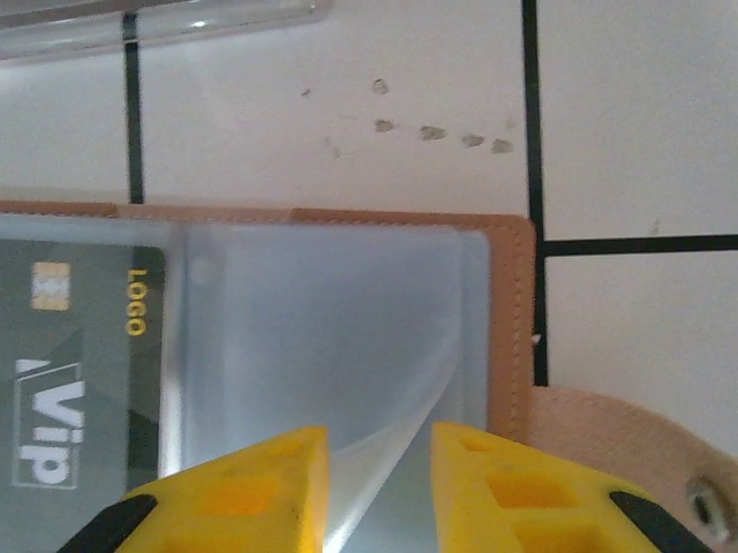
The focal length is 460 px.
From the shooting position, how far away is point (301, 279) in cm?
10.5

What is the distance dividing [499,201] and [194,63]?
0.274 ft

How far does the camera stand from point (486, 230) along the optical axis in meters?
0.109

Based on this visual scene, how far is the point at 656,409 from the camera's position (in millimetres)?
111

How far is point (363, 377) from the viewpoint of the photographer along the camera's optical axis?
0.342 feet

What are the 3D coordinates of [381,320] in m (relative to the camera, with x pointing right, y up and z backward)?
(0.003, -0.009, -0.104)

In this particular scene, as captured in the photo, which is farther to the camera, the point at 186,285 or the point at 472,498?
the point at 186,285

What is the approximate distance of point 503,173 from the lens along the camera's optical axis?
0.111m

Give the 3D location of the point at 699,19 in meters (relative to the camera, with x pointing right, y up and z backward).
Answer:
(0.080, 0.064, -0.109)

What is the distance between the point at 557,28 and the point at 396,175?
0.054 meters

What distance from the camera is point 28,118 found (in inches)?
4.53

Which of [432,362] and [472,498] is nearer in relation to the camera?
[472,498]

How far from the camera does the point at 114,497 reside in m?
0.108

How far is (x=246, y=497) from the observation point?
0.072 metres

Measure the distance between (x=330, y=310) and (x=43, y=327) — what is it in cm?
6.9

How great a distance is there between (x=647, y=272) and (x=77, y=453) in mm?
145

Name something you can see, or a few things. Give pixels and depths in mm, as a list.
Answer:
- dark grey credit card [81,369]: 108 mm
